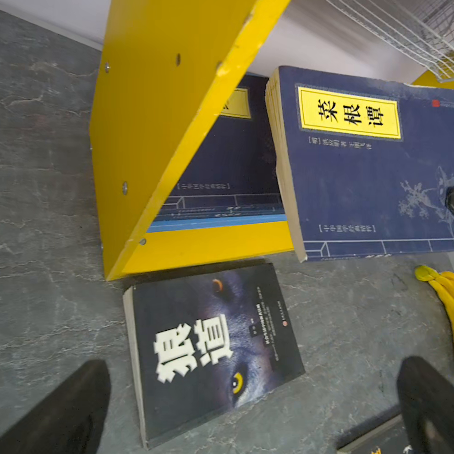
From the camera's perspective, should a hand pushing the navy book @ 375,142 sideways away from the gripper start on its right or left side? left
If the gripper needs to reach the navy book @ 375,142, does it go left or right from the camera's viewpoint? right
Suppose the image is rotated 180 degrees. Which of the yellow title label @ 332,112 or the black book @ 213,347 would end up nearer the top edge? the black book
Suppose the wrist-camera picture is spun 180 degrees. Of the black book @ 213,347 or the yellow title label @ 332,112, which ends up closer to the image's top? the black book
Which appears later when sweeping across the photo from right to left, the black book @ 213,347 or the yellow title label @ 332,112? the black book
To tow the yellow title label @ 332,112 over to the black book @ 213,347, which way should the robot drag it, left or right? left
